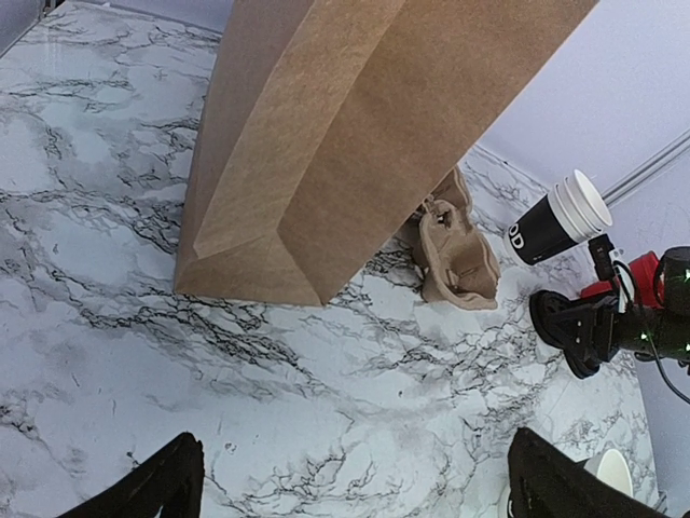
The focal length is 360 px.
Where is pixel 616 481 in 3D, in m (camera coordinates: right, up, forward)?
(0.234, -0.191, 0.224)

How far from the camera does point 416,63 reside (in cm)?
13.3

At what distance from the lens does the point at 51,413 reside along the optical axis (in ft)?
0.501

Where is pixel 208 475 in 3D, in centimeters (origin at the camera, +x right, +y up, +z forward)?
(-8.8, -12.9, 18.7)

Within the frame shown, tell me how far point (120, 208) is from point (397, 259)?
255mm

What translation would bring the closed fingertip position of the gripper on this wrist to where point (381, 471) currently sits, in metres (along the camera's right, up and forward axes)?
(0.021, -0.101, 0.152)

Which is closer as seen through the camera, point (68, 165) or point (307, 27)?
point (307, 27)

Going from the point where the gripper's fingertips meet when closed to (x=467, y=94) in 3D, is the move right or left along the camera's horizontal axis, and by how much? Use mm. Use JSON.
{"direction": "right", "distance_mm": 46}

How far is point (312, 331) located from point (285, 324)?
0.073 feet

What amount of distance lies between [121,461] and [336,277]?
18.6cm

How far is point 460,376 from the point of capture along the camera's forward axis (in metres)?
0.329

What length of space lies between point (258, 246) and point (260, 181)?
0.069 metres

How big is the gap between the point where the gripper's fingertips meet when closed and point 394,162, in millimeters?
129

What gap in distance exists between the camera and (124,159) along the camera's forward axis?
253mm

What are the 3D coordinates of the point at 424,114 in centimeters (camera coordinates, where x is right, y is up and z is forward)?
(3.1, 6.5, 14.6)

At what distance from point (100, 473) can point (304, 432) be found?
13.9cm

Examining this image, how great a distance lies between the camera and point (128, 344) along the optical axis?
0.199 meters

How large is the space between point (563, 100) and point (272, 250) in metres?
0.617

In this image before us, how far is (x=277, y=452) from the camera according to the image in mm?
216

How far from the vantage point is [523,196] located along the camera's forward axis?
0.615 metres

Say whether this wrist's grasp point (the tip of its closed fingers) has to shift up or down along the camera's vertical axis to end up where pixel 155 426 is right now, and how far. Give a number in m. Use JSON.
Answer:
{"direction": "down", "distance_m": 0.045}

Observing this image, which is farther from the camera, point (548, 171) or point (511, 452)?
point (548, 171)

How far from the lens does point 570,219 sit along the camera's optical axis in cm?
39.4

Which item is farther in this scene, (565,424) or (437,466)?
(565,424)

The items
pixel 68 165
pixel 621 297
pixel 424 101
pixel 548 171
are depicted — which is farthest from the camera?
pixel 548 171

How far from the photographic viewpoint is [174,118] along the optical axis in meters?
0.298

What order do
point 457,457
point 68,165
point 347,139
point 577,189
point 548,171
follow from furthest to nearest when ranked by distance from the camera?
point 548,171 > point 577,189 > point 457,457 > point 68,165 > point 347,139
